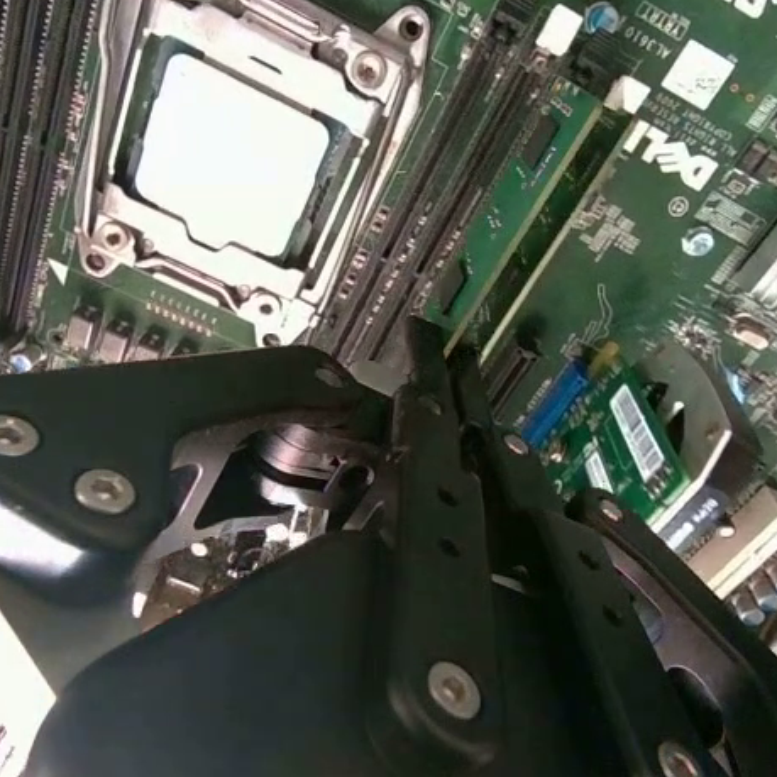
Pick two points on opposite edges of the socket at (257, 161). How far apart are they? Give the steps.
Physical size ~ 7.6 cm
Opposite edges: (97, 134), (384, 183)
Size in pixels = sqrt((384 - 97)**2 + (183 - 134)**2) = 291 px
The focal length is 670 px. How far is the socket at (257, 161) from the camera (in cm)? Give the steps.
Distance = focal length * physical size / size in pixels = 670 * 7.6 / 291 = 17.5 cm
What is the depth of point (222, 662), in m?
0.066
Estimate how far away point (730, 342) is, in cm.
19.6
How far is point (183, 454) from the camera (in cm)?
9.0
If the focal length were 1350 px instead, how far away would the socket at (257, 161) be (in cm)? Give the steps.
Distance = focal length * physical size / size in pixels = 1350 * 7.6 / 291 = 35.3 cm
